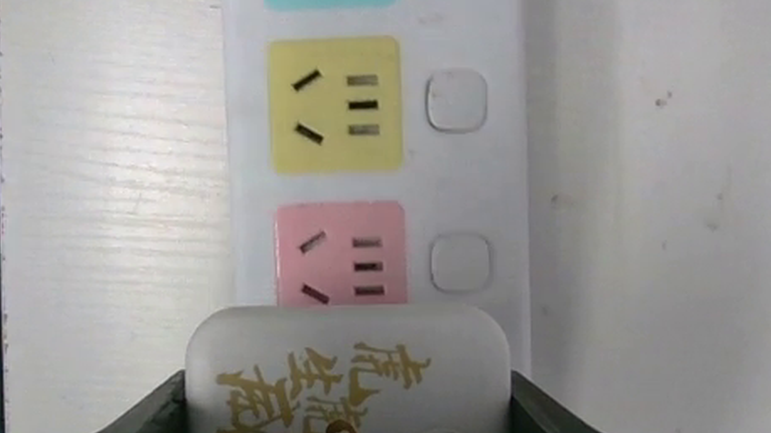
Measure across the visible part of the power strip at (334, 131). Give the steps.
Actual size ~ 7.9 cm
Edges: (229, 133), (527, 128)
Apparent size = sqrt((527 - 229)**2 + (133 - 128)**2) = 298 px
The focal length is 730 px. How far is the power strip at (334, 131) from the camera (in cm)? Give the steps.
Depth = focal length * actual size / apparent size = 730 * 7.9 / 298 = 19.4 cm
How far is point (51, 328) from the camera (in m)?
0.250
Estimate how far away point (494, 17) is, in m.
0.192
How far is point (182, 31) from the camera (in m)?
0.230
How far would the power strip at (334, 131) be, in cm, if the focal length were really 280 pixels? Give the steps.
Depth = focal length * actual size / apparent size = 280 * 7.9 / 298 = 7.4 cm
